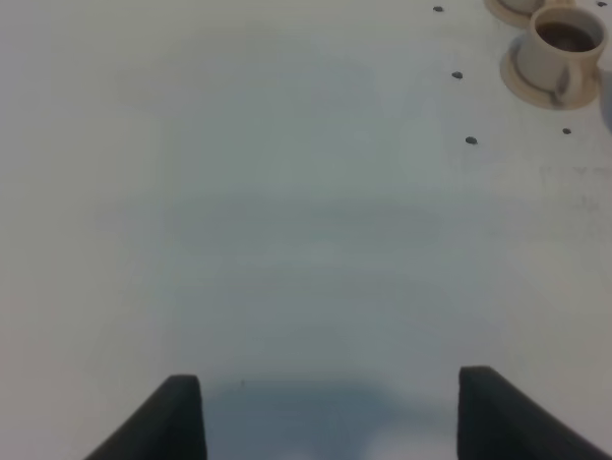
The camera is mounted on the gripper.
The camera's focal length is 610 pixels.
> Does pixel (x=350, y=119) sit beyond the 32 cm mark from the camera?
yep
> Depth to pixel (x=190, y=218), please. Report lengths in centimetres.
38.4 cm
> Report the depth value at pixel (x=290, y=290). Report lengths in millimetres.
359 mm
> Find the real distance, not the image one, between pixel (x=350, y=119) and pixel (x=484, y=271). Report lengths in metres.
0.141 m
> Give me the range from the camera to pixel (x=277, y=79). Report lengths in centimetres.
44.9 cm
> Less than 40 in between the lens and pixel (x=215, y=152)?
yep
